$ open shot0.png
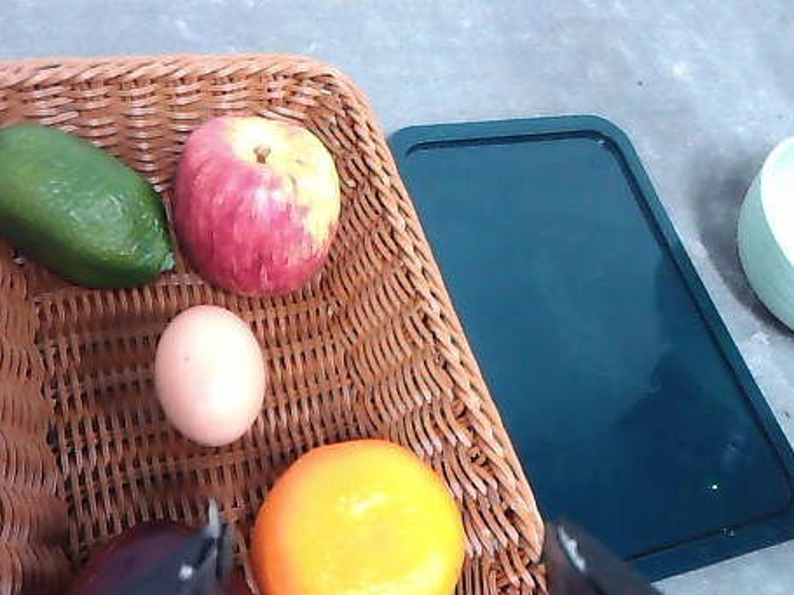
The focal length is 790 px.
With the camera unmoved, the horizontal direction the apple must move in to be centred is right.
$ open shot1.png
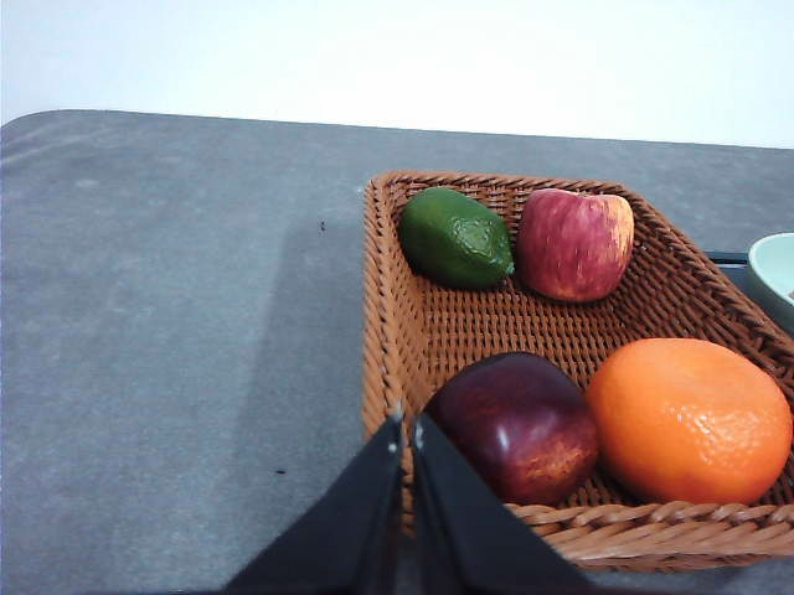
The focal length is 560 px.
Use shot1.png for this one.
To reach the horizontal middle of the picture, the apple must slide left.
